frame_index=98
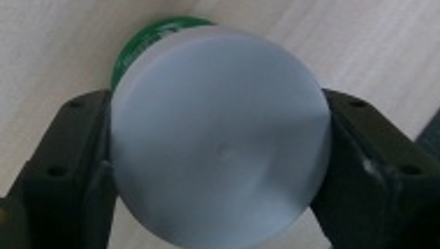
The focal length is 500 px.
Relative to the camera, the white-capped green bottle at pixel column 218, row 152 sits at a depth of 90 mm.
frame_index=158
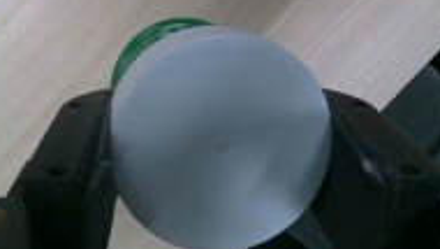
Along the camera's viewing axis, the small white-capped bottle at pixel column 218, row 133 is 90 mm out.
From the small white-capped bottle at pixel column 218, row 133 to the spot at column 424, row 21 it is 248 mm.
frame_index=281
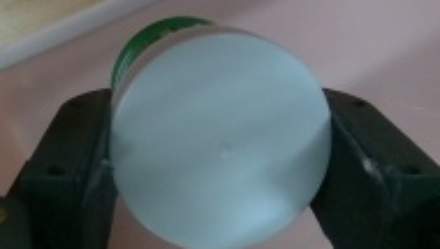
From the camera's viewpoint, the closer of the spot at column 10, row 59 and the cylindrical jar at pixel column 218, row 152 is the spot at column 10, row 59.
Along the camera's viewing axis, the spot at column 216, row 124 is 89 mm out.
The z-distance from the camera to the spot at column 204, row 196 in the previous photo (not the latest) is 92 mm.
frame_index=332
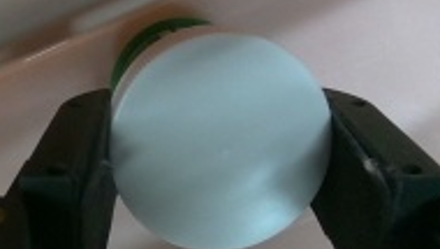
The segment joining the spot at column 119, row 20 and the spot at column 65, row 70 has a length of 21 mm.
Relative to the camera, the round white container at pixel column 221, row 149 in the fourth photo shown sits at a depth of 90 mm.
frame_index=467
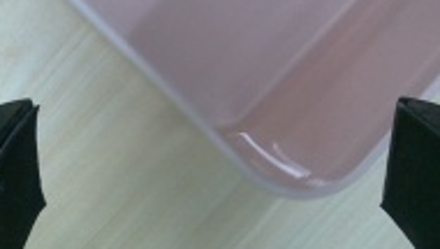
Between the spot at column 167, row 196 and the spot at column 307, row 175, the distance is 124 mm.
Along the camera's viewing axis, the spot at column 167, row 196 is 271 mm out.
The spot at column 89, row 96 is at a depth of 257 mm.
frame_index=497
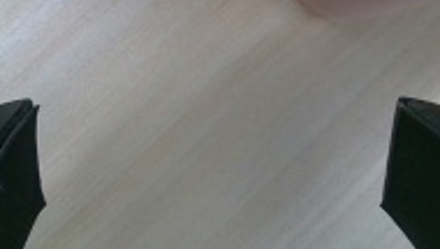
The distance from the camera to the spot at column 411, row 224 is 99 mm.
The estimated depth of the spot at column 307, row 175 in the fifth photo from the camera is 163 mm.
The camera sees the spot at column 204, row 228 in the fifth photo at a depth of 277 mm.
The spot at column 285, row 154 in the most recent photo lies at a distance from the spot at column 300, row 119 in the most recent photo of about 13 mm.
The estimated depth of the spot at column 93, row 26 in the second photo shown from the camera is 255 mm.
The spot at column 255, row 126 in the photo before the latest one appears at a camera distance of 275 mm.
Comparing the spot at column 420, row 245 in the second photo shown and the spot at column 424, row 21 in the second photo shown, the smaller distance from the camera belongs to the spot at column 420, row 245 in the second photo shown.
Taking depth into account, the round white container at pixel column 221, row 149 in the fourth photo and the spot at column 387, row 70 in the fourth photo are 88 mm apart.
